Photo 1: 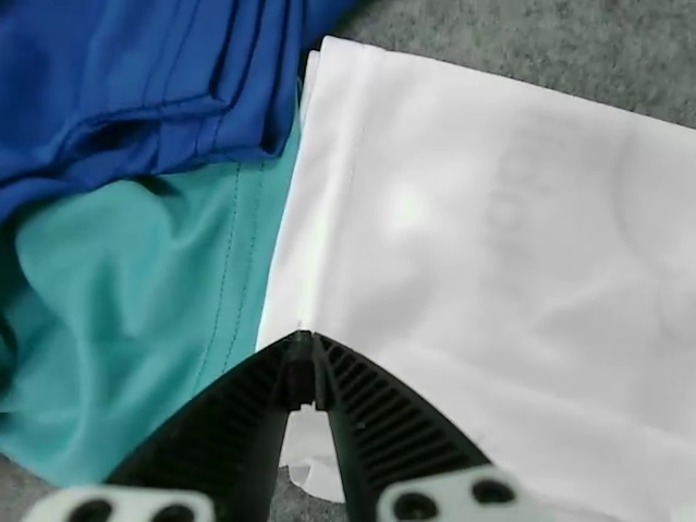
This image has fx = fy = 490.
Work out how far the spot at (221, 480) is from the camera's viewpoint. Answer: around 3.1 in
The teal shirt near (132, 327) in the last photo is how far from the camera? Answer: around 5.9 in
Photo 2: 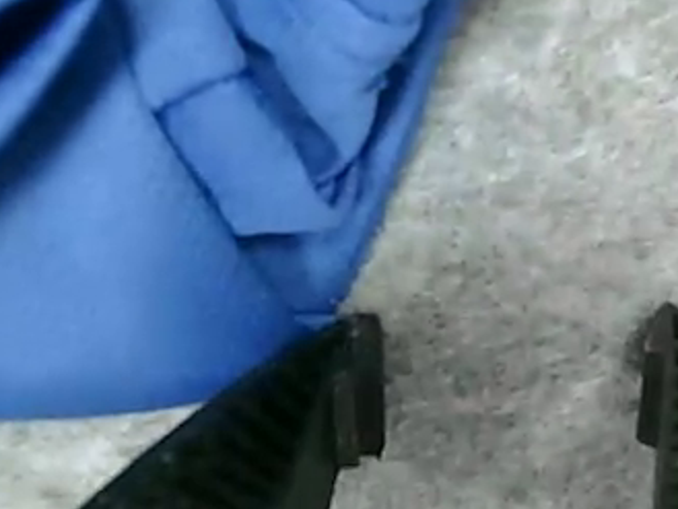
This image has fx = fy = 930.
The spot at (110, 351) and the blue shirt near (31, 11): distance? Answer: around 1.5 in
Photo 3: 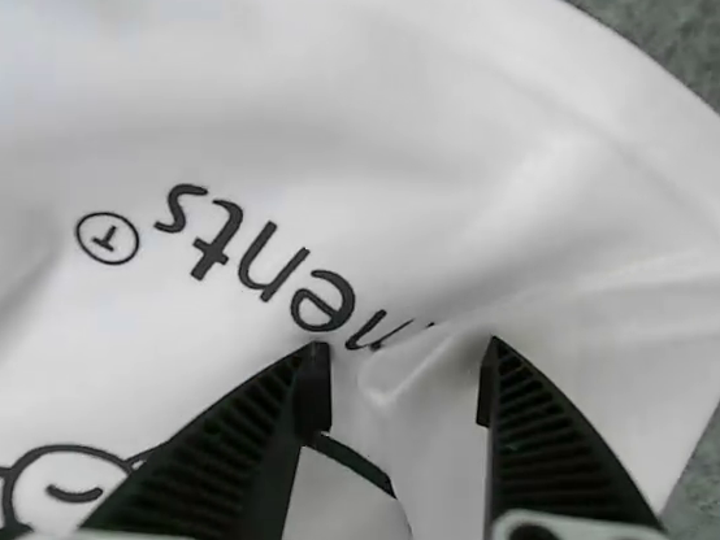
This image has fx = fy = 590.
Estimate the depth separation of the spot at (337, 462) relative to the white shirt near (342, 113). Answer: around 1.1 in
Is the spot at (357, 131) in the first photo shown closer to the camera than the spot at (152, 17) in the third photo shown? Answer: no
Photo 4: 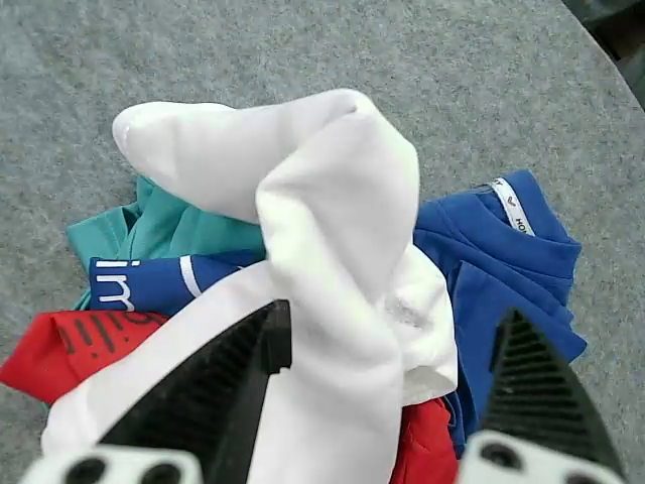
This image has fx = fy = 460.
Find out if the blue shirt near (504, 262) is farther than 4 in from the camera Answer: yes
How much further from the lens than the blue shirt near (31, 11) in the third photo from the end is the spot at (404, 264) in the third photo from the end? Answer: around 1.0 in
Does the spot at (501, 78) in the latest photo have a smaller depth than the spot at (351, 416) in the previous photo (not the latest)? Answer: no
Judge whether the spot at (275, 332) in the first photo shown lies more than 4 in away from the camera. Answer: yes
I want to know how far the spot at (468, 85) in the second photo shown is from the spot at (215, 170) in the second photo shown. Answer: around 1.2 in
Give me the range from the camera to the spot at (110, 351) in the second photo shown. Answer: around 4.3 in
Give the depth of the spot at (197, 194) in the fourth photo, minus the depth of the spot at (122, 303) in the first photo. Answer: 1.5 in
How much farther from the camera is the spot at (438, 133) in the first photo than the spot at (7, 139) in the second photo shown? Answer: 2.2 in
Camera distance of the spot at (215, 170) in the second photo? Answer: around 4.1 in
